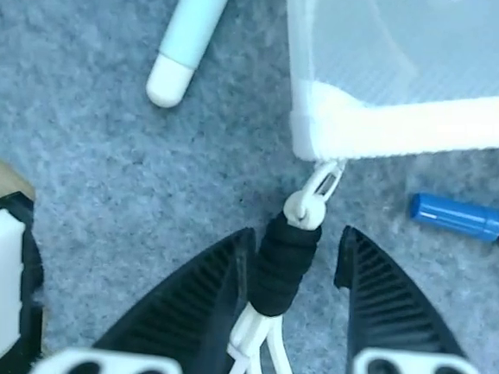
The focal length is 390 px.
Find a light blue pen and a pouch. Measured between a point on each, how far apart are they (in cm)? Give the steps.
Light blue pen: at (198, 20), depth ≈ 11.3 cm
Pouch: at (409, 71), depth ≈ 11.9 cm
Gap across the image ≈ 6.5 cm
Depth gap = 11.9 - 11.3 = 0.6 cm
Straight-line distance = √(gap across the image² + depth gap²) = √(6.5² + 0.6²) = 6.5 cm
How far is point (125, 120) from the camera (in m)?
0.13
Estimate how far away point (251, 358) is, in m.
0.13
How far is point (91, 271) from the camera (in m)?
0.14
